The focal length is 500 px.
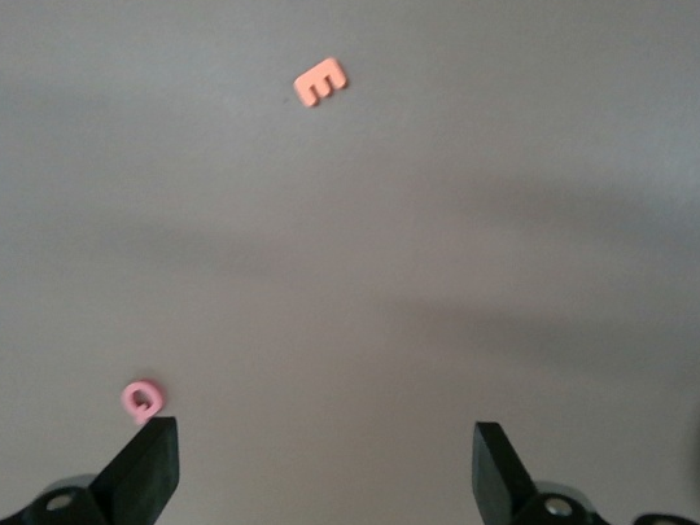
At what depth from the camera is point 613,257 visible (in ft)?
1.12

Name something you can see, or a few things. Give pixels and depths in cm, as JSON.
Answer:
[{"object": "pink letter", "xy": [140, 398], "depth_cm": 42.3}]

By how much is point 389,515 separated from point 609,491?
6.85 inches

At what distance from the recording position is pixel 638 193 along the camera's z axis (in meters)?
0.33

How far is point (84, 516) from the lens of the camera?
0.10 metres

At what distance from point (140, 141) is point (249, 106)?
89mm

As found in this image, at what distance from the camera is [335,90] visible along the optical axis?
34.2 centimetres

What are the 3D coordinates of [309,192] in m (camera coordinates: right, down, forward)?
(-0.029, -0.051, 0.363)

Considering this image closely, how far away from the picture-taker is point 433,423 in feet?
1.28

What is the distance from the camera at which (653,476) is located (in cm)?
37.5

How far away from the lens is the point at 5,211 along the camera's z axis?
403 mm

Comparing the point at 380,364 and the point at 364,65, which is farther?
the point at 380,364

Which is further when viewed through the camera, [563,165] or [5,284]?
[5,284]

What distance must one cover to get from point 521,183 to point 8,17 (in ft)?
1.27

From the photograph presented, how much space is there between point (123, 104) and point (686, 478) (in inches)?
19.77

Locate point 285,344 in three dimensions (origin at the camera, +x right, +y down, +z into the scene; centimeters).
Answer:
(-5.0, 6.4, 39.3)

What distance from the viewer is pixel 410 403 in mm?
390

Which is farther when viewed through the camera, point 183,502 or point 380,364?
point 183,502
